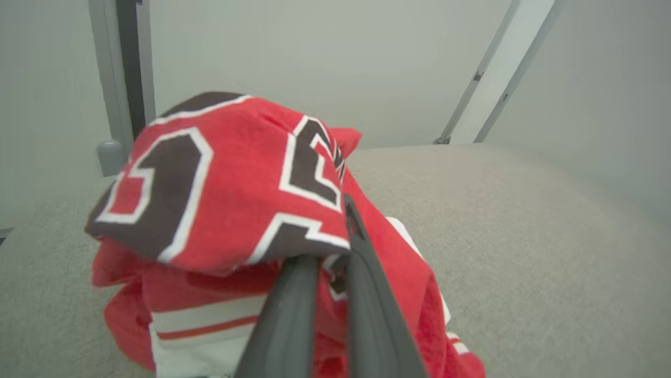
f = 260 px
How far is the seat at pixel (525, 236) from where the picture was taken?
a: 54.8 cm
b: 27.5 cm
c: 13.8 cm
b
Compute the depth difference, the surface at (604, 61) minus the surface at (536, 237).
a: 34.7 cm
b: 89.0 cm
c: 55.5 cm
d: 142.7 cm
a
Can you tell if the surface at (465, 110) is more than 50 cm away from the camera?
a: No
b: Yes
b
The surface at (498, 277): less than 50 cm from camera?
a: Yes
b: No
a
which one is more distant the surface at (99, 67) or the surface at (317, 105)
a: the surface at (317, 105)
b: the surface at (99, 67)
a
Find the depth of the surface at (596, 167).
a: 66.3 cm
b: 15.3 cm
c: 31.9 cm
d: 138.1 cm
a
